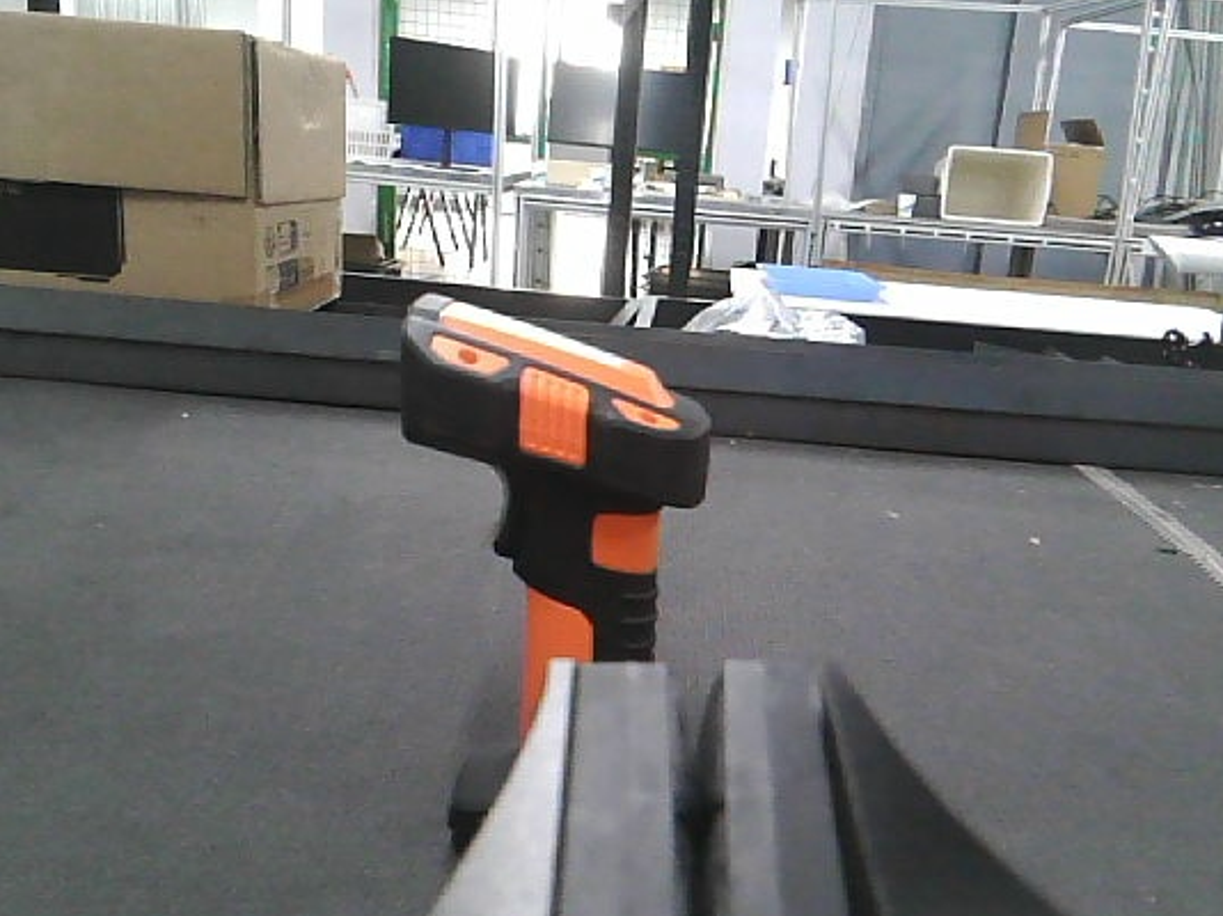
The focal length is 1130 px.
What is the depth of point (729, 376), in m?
0.951
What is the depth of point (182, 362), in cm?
95.9
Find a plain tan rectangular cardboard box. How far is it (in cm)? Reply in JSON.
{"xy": [76, 101], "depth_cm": 92.5}
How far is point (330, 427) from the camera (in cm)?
89.8
